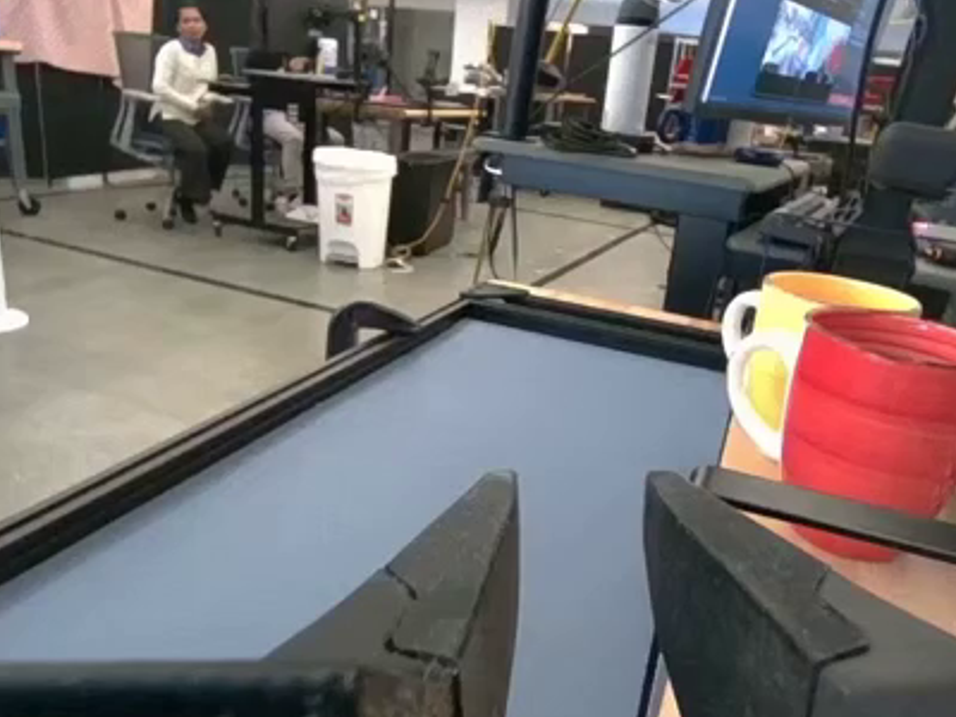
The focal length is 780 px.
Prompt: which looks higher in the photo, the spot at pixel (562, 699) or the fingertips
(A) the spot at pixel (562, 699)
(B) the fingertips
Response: (B)

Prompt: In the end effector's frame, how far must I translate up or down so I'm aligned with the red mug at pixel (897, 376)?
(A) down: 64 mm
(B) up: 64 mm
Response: (A)

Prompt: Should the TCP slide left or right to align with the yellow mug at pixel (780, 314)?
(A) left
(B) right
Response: (B)

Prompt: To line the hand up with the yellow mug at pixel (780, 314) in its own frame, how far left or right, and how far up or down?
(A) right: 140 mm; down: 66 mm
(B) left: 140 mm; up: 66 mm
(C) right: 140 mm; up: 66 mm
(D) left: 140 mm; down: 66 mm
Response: (A)

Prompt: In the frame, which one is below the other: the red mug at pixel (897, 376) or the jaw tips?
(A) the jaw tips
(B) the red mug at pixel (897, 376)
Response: (A)

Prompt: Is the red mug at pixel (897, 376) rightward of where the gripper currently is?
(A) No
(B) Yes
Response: (B)

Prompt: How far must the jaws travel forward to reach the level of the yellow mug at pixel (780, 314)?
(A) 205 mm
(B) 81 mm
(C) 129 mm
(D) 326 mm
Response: (D)

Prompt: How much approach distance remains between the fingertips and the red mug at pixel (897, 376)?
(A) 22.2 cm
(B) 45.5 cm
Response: (A)

